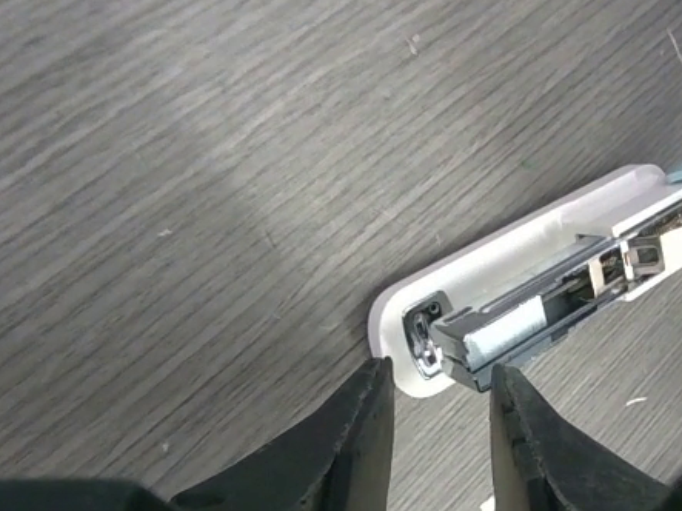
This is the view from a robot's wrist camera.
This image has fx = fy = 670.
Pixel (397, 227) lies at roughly 16.5 cm from the camera.
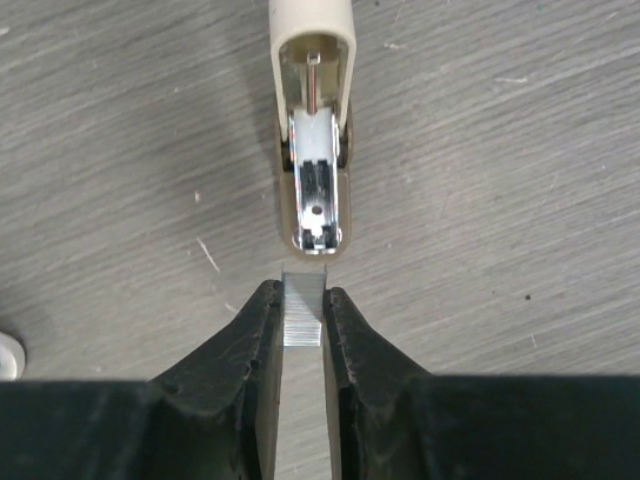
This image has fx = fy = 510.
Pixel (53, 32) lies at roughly 18.1 cm from the camera.
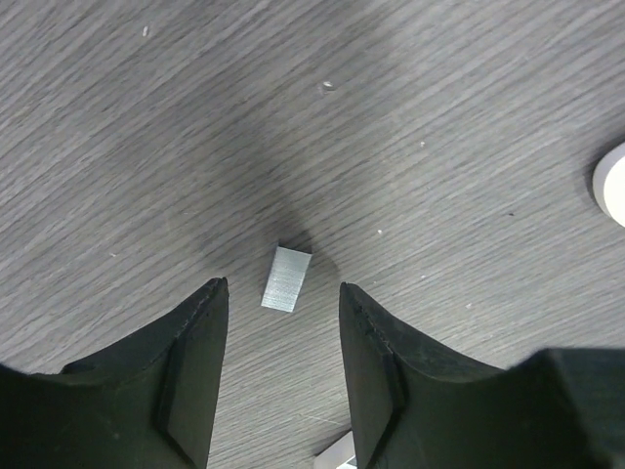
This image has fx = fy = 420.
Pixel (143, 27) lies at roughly 11.7 cm from the camera.
